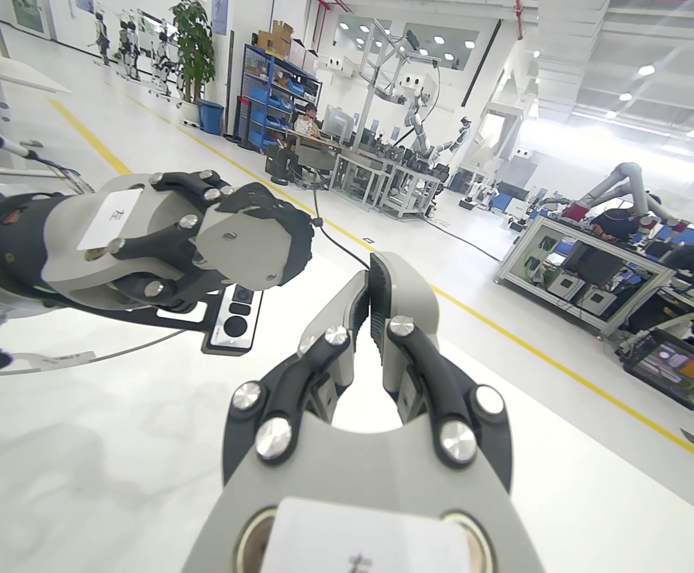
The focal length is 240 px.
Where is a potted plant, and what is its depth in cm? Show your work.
Position in the image: (196, 52)
Edge pixels: (180, 62), (213, 58)
Size in pixels = √((213 - 180)² + (62 - 58)²) = 33 px
True size ≈ 53.1 cm
Depth = focal length × true size / size in pixels = 240 × 53.1 / 33 = 386.2 cm
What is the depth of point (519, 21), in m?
4.13
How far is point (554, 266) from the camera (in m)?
2.88
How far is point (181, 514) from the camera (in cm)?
21.5
